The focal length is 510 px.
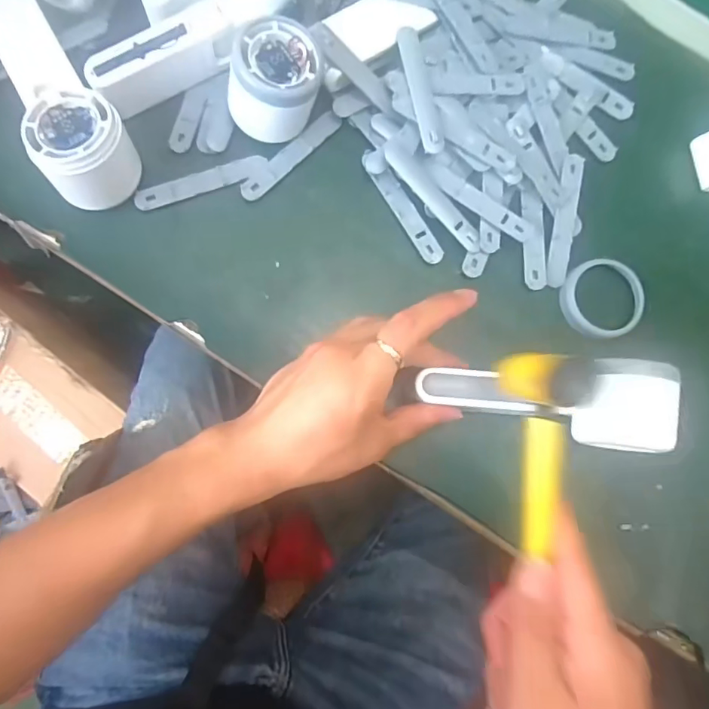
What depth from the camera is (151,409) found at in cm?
47.2

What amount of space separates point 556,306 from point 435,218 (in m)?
0.108

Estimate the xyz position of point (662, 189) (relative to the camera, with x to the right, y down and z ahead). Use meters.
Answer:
(0.231, -0.125, 0.416)

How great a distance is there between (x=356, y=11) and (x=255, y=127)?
112mm

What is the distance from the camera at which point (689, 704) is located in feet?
1.617

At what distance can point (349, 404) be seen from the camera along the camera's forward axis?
0.912 ft

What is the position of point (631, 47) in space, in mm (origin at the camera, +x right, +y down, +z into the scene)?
(207, -232, 417)

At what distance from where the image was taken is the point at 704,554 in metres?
0.375

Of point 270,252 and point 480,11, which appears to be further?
point 480,11

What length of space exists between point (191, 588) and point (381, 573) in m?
0.215

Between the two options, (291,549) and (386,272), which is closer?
(386,272)

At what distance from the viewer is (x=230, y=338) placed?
13.58 inches

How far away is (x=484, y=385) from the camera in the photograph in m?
0.317

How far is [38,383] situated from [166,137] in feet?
1.057

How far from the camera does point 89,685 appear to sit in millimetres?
399

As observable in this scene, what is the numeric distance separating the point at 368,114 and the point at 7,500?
0.541m

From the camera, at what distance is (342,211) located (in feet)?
1.205

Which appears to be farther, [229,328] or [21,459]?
[21,459]

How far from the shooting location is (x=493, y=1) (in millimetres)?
400

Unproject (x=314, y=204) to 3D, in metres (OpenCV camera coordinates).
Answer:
(-0.030, -0.106, 0.365)

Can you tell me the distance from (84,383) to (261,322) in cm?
28.0

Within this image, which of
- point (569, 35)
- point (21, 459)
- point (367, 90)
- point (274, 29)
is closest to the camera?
point (274, 29)

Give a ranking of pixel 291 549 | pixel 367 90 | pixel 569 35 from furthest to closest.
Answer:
pixel 291 549 → pixel 569 35 → pixel 367 90
